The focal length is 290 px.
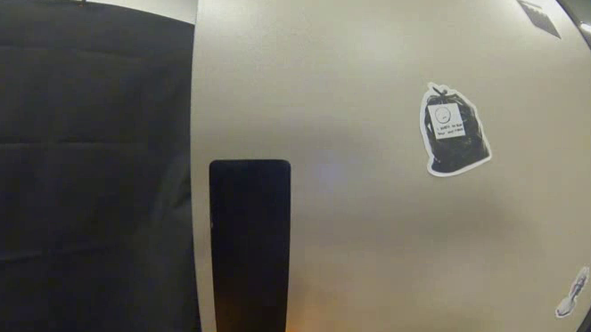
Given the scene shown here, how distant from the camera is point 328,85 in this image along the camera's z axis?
15.1cm

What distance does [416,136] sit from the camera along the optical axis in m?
0.145

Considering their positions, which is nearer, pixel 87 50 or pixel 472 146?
pixel 472 146

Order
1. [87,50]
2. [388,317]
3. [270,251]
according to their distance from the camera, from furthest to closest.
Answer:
1. [87,50]
2. [388,317]
3. [270,251]

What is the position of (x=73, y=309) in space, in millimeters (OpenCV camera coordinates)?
(-439, 315, 368)

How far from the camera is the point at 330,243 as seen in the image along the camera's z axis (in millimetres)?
141

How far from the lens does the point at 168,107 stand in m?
0.579

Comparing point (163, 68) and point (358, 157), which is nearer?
point (358, 157)

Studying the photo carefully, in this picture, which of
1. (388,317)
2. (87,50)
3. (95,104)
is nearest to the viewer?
(388,317)

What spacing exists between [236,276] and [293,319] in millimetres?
60

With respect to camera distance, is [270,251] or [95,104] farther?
[95,104]

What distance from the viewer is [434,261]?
0.135 meters

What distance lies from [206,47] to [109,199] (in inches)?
21.21

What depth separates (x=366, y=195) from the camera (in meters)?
0.142

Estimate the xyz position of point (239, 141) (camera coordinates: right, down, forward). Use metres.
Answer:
(-0.029, -0.015, 0.148)

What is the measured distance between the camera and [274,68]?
15.4cm

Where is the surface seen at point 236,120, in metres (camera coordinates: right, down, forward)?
(-0.031, -0.028, 0.150)

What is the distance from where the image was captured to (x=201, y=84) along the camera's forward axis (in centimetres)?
15.3

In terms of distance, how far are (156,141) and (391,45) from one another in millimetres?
576

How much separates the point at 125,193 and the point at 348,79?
588mm

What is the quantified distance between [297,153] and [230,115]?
0.143ft

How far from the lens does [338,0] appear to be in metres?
0.160

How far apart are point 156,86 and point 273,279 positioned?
617mm
